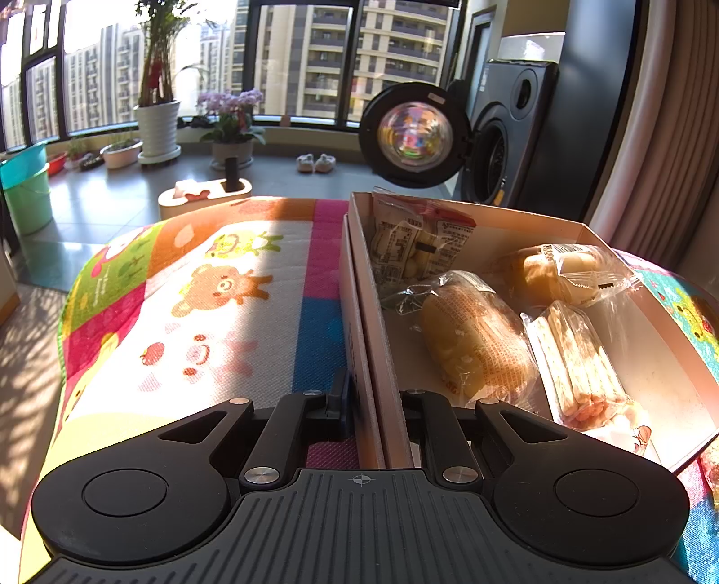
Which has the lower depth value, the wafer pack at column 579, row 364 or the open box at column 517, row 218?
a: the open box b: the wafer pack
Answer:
b
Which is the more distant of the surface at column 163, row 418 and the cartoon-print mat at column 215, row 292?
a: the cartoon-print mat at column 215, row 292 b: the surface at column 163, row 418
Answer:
a
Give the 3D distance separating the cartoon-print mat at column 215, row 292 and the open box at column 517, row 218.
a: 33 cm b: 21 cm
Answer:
b
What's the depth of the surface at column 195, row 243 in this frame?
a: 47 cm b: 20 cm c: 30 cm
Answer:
c
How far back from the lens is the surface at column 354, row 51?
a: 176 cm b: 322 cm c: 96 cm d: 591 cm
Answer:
a
